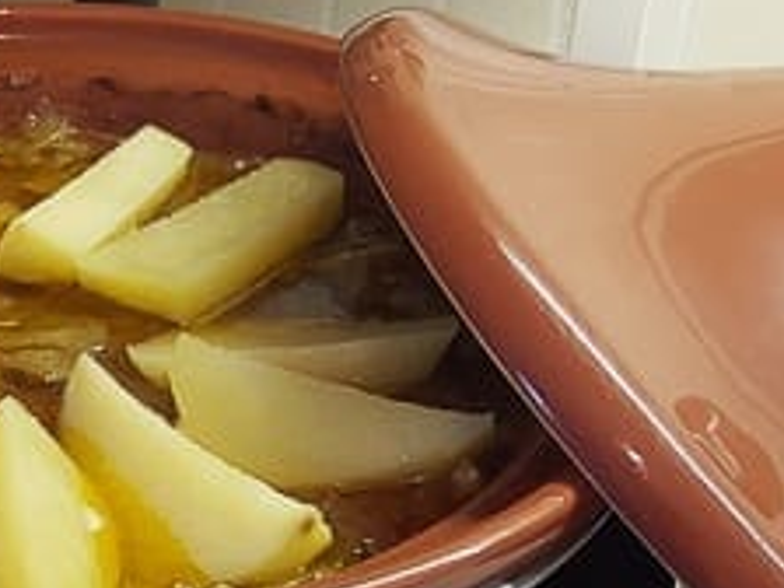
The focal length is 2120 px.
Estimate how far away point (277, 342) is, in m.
0.652
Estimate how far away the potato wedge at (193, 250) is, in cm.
69.3
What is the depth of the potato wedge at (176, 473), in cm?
57.8
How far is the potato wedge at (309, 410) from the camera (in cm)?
61.0
